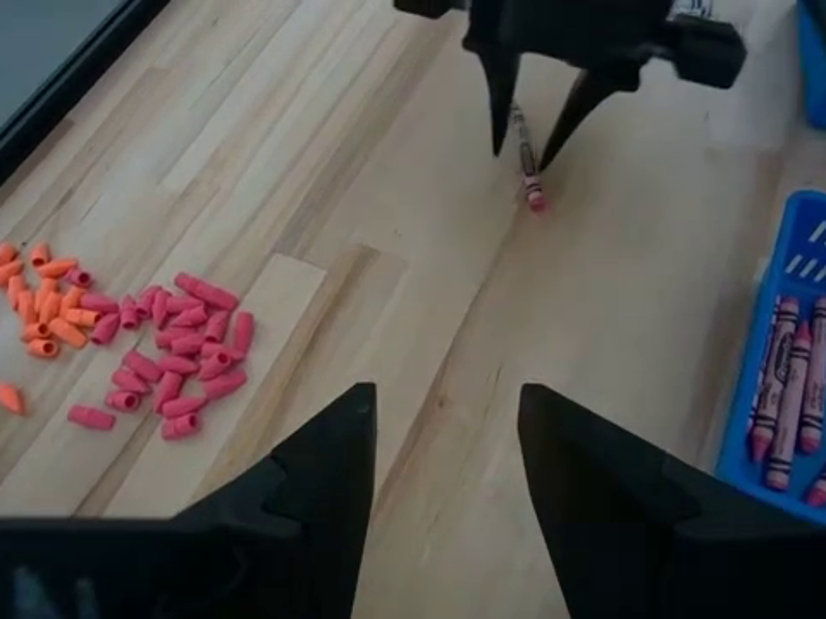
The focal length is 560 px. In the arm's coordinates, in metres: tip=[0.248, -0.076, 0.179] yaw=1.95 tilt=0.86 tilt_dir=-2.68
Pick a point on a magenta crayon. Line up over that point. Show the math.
Magenta crayon: pixel (813, 420)
Spot straight below the gripper: (461, 538)
Offset right in the image ≈ 0.170 m
Offset up in the image ≈ 0.048 m
Image right, in the arm's axes = (cos(yaw), sin(yaw)) = (cos(1.95), sin(1.95)) = (-0.370, 0.929)
Image up, in the arm's axes = (-sin(yaw), cos(yaw)) = (-0.929, -0.370)
Move = offset right × image right + offset up × image up = 0.170 × (-0.370, 0.929) + 0.048 × (-0.929, -0.370) = (-0.107, 0.140) m
Target = tip + move = (0.248, -0.076) + (-0.107, 0.140) = (0.141, 0.064) m
Distance to move = √((-0.107)² + 0.140²) = 0.176 m
Lined up already (within 0.02 m)? 0.176 ≥ 0.02, so no
